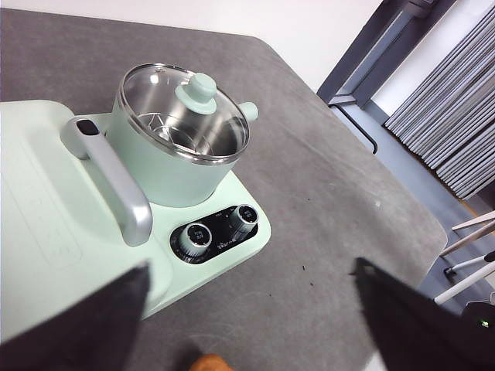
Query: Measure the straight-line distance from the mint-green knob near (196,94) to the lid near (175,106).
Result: 1.8 inches
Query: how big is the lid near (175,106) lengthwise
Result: 6.1 inches
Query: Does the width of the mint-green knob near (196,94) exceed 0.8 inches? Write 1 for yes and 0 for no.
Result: 1
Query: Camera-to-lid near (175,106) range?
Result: 16.3 inches
